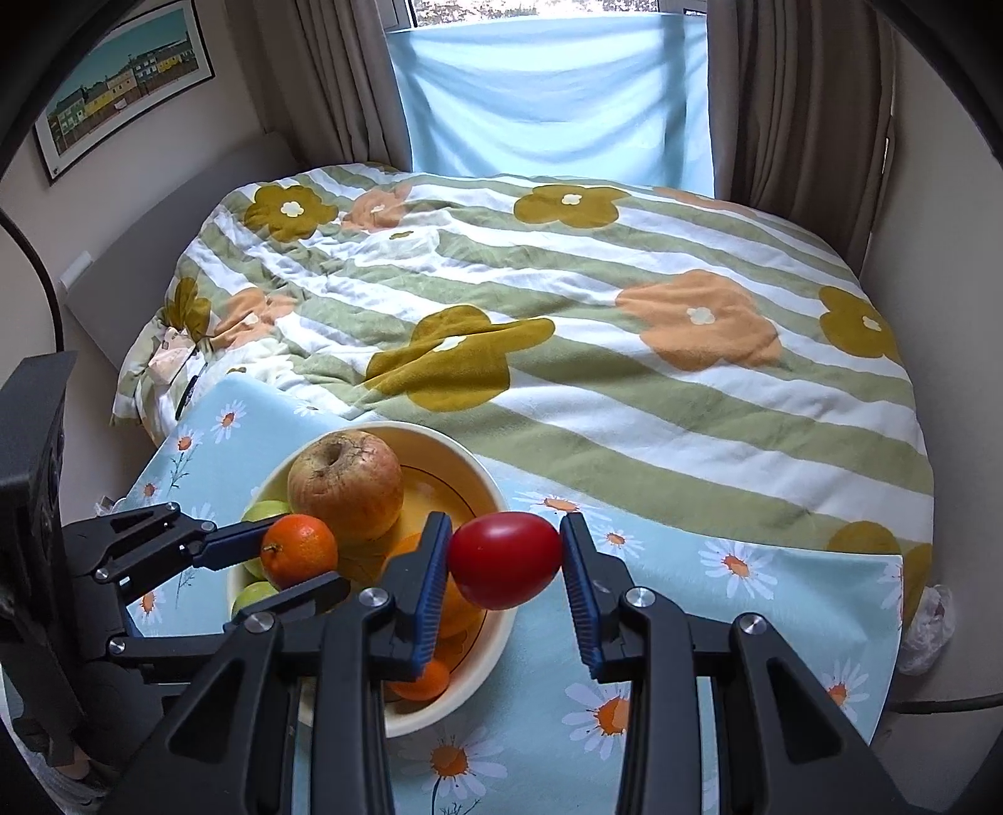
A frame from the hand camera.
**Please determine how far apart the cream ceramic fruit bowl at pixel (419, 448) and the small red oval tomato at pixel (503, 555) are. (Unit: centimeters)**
approximately 15.5 cm

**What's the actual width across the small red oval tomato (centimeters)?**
approximately 3.4 cm

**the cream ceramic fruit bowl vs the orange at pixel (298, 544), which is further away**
the cream ceramic fruit bowl

